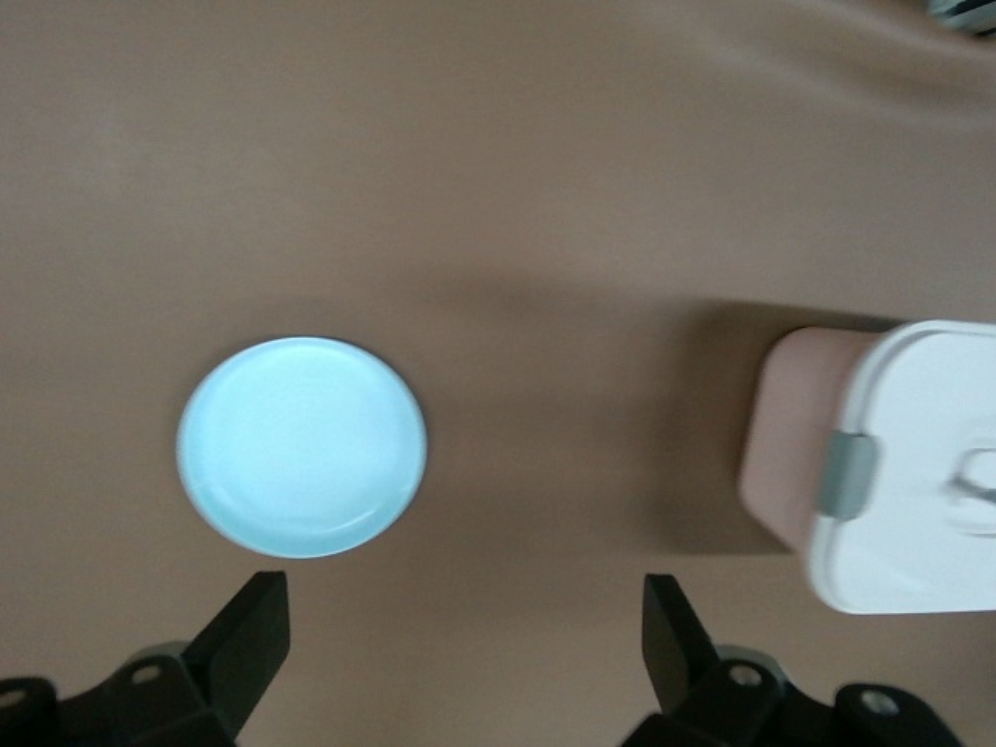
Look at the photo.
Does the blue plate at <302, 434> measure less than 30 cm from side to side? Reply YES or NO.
YES

